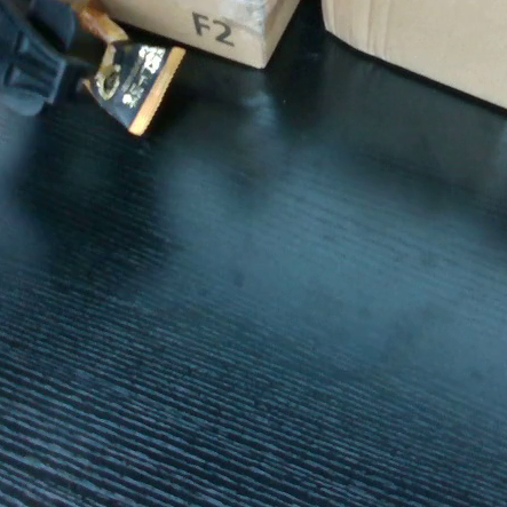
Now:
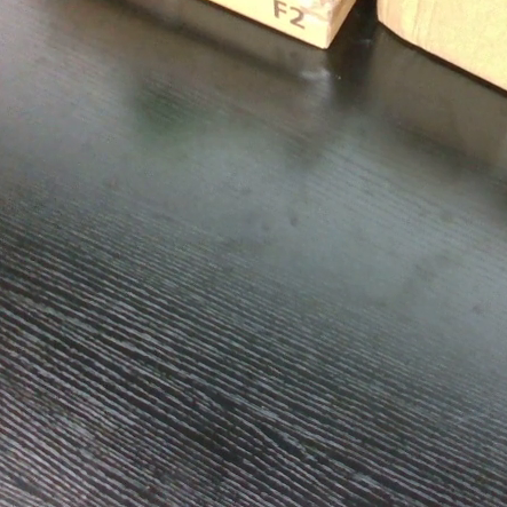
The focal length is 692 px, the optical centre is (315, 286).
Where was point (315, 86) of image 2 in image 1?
[255, 114]
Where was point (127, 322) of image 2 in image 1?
[30, 429]
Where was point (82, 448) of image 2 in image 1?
out of view
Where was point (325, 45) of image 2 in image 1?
[262, 64]
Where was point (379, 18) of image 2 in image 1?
[326, 27]
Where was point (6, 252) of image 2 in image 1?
out of view
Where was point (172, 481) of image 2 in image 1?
out of view
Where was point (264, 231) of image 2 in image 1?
[202, 297]
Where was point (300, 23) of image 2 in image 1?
[228, 40]
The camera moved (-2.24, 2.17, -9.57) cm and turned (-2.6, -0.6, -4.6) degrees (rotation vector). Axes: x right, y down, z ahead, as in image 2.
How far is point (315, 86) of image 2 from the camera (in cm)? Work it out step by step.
Match in image 1: (255, 114)
Lens distortion: small
With the camera's turn undone = (255, 114) rotated by (2.6, 0.6, 4.6) degrees = (277, 76)
Disparity in x = 277 - 315 = -38 px
Pixels from centre = 277 - 315 = -38 px
Depth = (focal length * move right - pixels from centre * move ahead) / disparity = (692 * (-2.24) - (-38) * (-9.57)) / (-38) = (-1550.08 - 363.66) / (-38) = -1913.74 / (-38) = 50.4 cm
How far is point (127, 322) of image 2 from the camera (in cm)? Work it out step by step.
Match in image 1: (30, 429)
Lens distortion: small
With the camera's turn undone = (30, 429) rotated by (2.6, 0.6, 4.6) degrees = (31, 373)
Disparity in x = 31 - 127 = -96 px
Pixels from centre = 31 - 315 = -284 px
Depth = (focal length * move right - pixels from centre * move ahead) / disparity = (692 * (-2.24) - (-284) * (-9.57)) / (-96) = (-1550.08 - 2717.88) / (-96) = -4267.96 / (-96) = 44.5 cm
